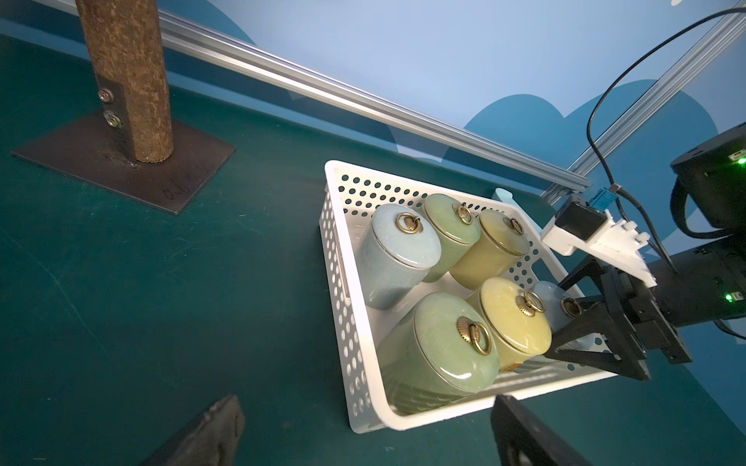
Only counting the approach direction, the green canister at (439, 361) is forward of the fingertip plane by 7cm.
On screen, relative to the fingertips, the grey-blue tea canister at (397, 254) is higher.
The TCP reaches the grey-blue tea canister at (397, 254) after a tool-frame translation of 3cm right, 2cm down and 15cm forward.
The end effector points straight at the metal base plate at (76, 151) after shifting 29cm left and 6cm up.
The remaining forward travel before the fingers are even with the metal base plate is 21cm.
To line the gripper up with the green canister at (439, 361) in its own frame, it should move 5cm right and 6cm down.
